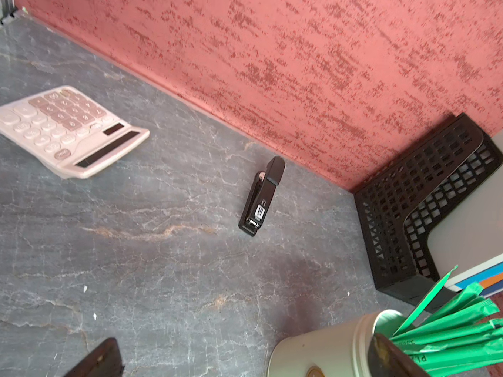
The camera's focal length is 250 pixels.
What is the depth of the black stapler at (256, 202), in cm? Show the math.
Actual size ≈ 14.8 cm
Endpoints: (245, 231), (276, 156)
Size in the image = √((276 - 245)² + (231 - 156)²) = 81 px
Distance from the camera = focal length · actual size / size in the image = 250 · 14.8 / 81 = 45.7 cm
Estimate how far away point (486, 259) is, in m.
0.439
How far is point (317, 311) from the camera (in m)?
0.411
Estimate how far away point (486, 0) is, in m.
0.383
